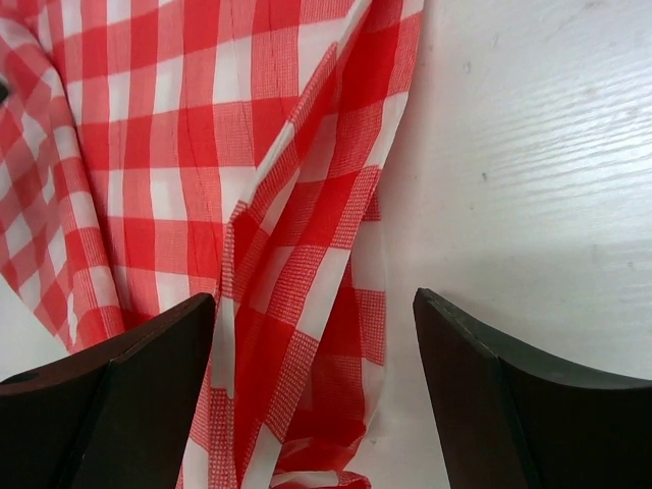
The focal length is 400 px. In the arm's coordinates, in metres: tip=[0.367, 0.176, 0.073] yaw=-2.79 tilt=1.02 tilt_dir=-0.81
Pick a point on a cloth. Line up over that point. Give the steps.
Cloth: at (296, 246)
Going straight down, the gripper lands at: (313, 299)
Offset right in the picture ≈ -0.012 m
Offset up in the picture ≈ 0.019 m
Picture right, in the arm's axes = (cos(yaw), sin(yaw)) = (cos(-2.79), sin(-2.79)) = (-0.939, -0.344)
Picture up, in the arm's axes = (-sin(yaw), cos(yaw)) = (0.344, -0.939)
Move = offset right * picture right + offset up * picture up = -0.012 * (-0.939, -0.344) + 0.019 * (0.344, -0.939) = (0.018, -0.014) m
New position = tip + move = (0.367, 0.176) + (0.018, -0.014) = (0.385, 0.162) m
Length of the move = sqrt(0.018^2 + (-0.014)^2) = 0.023 m
Lined up before moving (within 0.02 m)? 0.023 >= 0.02, so no
